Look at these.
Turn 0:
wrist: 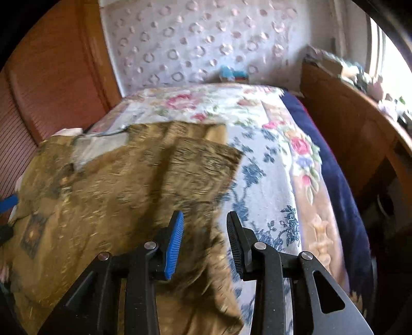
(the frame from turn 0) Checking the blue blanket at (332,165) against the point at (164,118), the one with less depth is the blue blanket at (332,165).
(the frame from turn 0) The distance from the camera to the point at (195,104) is 94.7 centimeters.
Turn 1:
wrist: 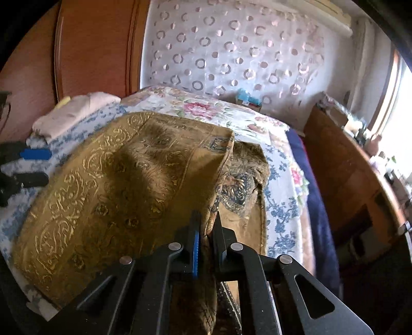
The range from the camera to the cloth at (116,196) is 16.8 centimeters.
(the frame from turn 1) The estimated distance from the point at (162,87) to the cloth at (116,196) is 147.9 centimeters.
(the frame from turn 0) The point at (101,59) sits 124.0 centimeters from the camera.
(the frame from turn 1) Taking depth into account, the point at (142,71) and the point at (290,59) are 192.7 centimeters apart.
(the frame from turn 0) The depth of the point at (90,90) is 84.6 centimeters.
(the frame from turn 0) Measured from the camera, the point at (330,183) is 47.3 centimeters away.
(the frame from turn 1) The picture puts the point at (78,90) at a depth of 62.8 centimeters.
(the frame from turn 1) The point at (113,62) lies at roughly 78.0 centimeters from the camera.
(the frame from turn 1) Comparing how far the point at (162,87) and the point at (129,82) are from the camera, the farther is the point at (162,87).
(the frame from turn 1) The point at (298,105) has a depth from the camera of 165.5 centimeters.
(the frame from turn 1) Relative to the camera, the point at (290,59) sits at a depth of 130.2 centimeters.
